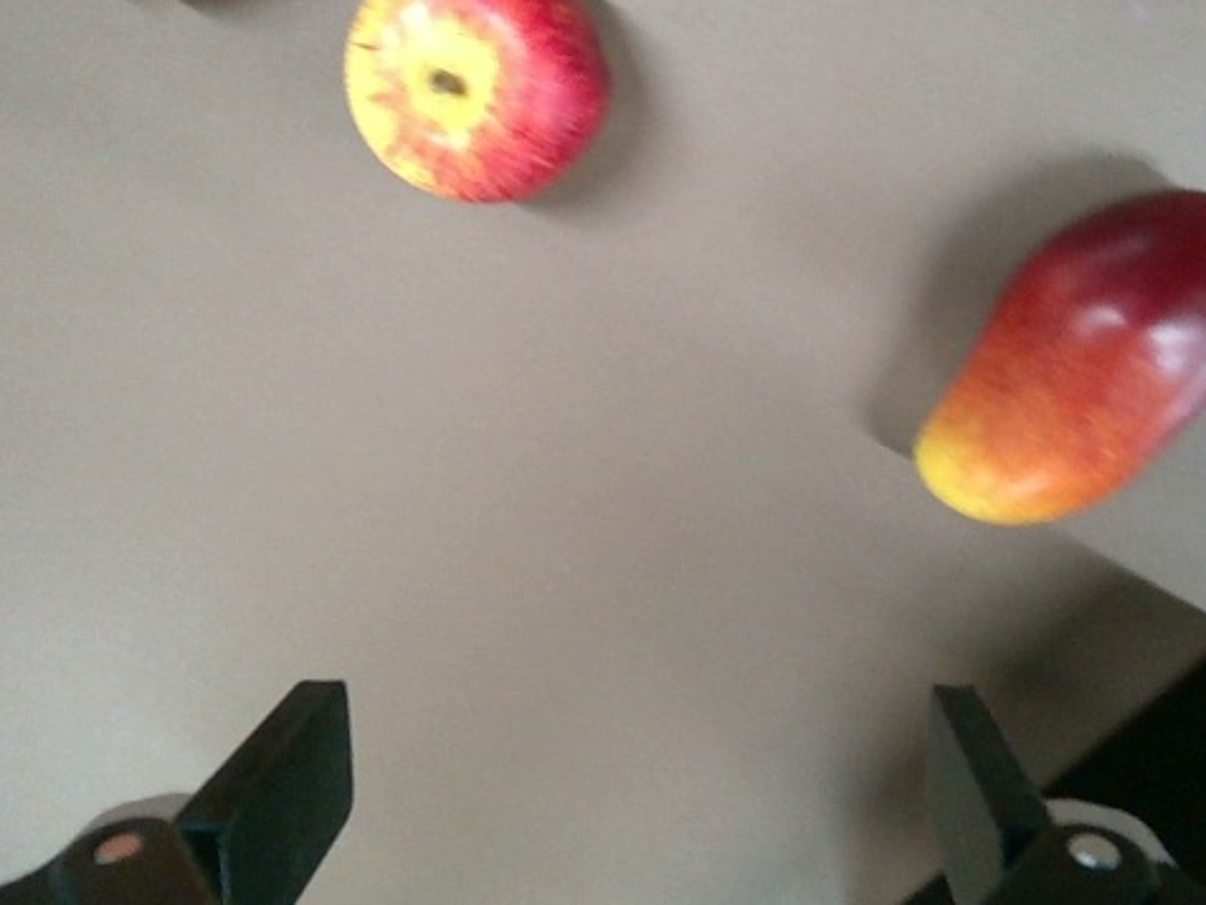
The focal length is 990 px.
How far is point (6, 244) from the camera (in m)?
0.367
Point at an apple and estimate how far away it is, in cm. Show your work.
Pixel: (475, 69)
Edge pixels: (345, 73), (609, 73)
Apparent size = 609 - 345 = 264 px
True size ≈ 7.2 cm
Depth = focal length × true size / apparent size = 990 × 7.2 / 264 = 27.0 cm
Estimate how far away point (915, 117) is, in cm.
31.4
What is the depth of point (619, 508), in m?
0.371
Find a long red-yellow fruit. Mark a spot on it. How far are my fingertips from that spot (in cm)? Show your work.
Where the fingertips would meet: pixel (638, 737), depth ≈ 16.4 cm
Long red-yellow fruit: pixel (1116, 330), depth ≈ 27.3 cm
Ahead = object depth - fingertip depth = 27.3 - 16.4 = 10.9 cm
Right of the fingertips ≈ 12.7 cm
Down from the fingertips ≈ -7.2 cm
Distance = √(ahead² + right² + down²) = √(10.9² + 12.7² + (-7.2)²) = 18.2 cm
